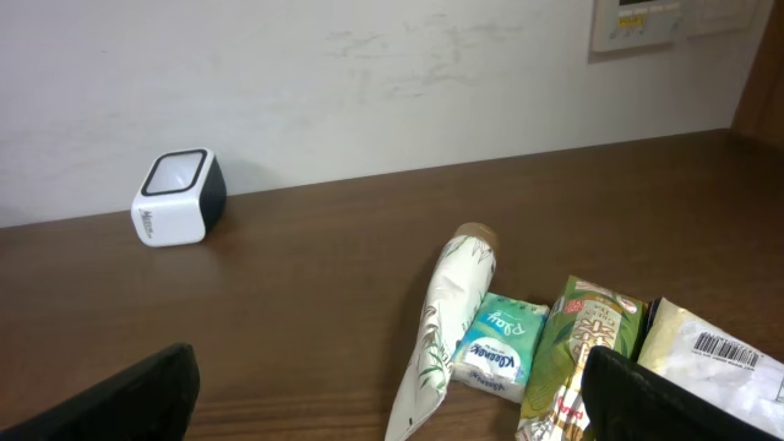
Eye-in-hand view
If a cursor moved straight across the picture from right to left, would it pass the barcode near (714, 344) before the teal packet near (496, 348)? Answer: yes
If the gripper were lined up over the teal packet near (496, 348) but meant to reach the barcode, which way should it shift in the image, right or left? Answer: right
